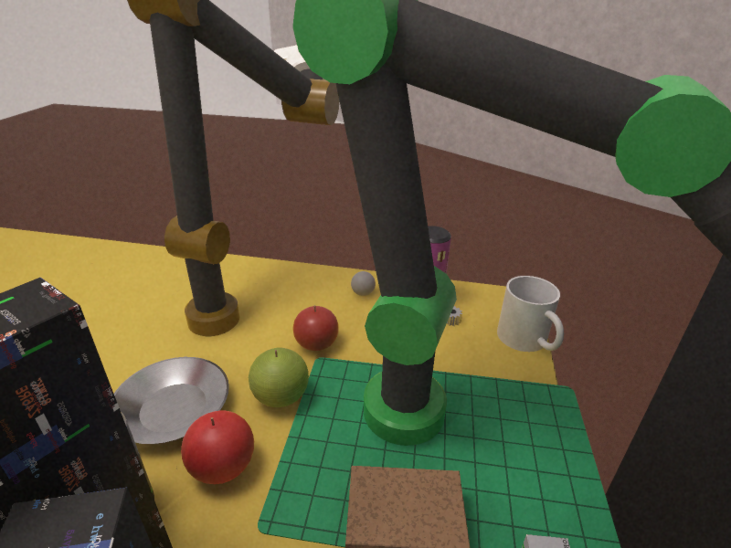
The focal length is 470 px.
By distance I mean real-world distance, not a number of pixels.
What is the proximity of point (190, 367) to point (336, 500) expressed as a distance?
10.81 inches

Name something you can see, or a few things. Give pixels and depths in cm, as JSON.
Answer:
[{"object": "ball", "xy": [363, 283], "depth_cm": 78.9}, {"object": "plate", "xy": [171, 397], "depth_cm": 61.0}, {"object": "mug", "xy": [530, 318], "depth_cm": 66.9}]

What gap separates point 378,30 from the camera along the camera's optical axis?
1.118ft

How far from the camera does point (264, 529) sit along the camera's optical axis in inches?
18.52

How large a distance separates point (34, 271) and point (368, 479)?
75.3cm

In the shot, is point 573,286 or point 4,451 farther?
point 573,286

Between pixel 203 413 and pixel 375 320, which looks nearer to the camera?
pixel 375 320

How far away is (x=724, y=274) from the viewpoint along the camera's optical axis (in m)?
0.75

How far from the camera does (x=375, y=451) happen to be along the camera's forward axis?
0.55 meters

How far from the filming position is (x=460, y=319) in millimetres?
753

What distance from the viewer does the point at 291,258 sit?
8.453 feet

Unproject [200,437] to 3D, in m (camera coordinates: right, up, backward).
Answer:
(-0.169, -0.167, -0.484)

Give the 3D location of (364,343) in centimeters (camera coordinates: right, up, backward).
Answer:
(-0.2, -10.5, -71.1)

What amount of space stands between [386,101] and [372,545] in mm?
385

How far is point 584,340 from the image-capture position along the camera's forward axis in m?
2.04

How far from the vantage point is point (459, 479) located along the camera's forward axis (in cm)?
47.7

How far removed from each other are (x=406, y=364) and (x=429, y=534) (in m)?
0.16

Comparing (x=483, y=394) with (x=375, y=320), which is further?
(x=483, y=394)
